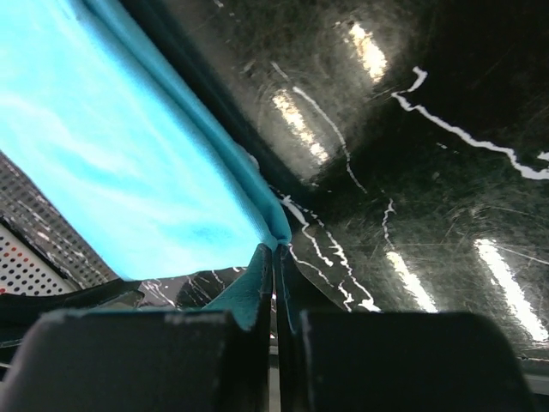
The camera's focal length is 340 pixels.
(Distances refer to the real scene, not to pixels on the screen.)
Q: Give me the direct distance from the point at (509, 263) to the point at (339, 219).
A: 60 millimetres
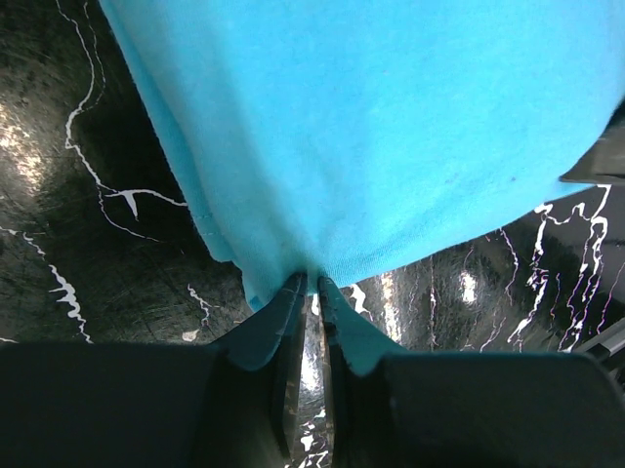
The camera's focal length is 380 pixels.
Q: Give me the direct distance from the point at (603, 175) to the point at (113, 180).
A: 181 millimetres
